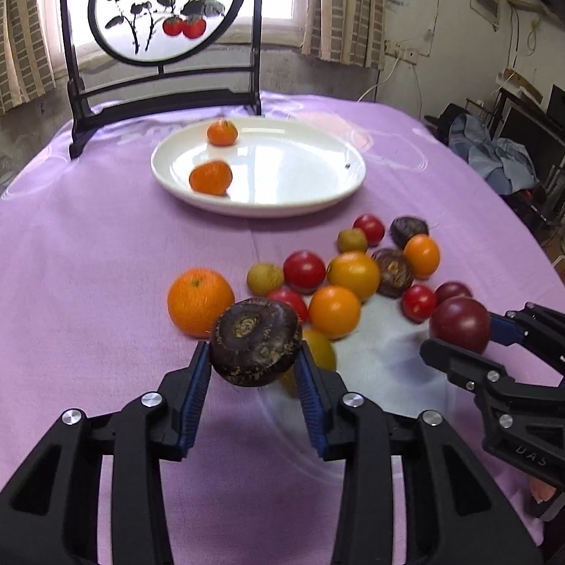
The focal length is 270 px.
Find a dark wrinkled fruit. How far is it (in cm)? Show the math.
Location: (255, 336)
Opposite edges: (210, 342), (301, 342)
Span in the image = 301 - 210 = 91 px
Real span ≈ 3.8 cm
Distance from the camera = focal length * real span / span in the image = 270 * 3.8 / 91 = 11.3 cm
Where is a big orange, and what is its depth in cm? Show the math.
Location: (200, 300)
Opposite edges: (177, 327), (218, 273)
Span in the image = sqrt((218 - 177)^2 + (327 - 273)^2) = 68 px
Real span ≈ 4.4 cm
Distance from the camera = focal length * real span / span in the image = 270 * 4.4 / 68 = 17.5 cm
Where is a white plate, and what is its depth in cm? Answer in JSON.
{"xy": [299, 204], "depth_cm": 21.7}
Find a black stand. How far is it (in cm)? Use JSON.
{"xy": [162, 58], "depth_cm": 33.2}
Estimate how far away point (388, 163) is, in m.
0.350
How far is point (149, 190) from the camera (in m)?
0.287
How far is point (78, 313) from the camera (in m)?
0.186
